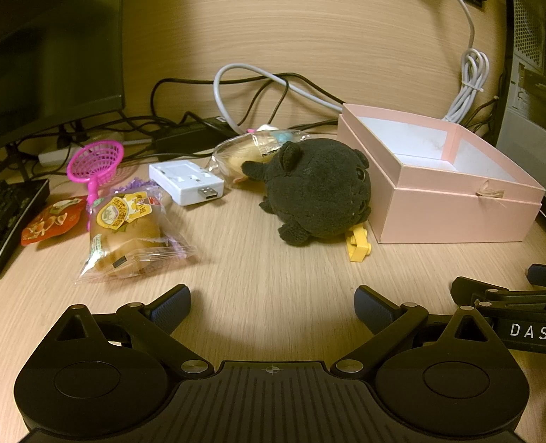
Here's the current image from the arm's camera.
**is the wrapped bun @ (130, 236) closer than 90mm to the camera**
no

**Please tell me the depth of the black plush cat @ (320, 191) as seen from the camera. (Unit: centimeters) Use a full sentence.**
In camera coordinates, the black plush cat @ (320, 191) has a depth of 16cm.

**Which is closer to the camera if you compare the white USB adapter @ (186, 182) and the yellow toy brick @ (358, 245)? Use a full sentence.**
Of the white USB adapter @ (186, 182) and the yellow toy brick @ (358, 245), the one in front from the camera's view is the yellow toy brick.

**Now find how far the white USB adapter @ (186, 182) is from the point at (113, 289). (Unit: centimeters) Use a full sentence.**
The actual distance between the point at (113, 289) and the white USB adapter @ (186, 182) is close to 12cm.

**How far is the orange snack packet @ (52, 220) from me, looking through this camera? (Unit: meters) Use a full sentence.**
The camera sees the orange snack packet @ (52, 220) at a depth of 0.18m.

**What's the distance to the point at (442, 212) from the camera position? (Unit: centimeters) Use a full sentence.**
Along the camera's viewing axis, the point at (442, 212) is 18cm out.

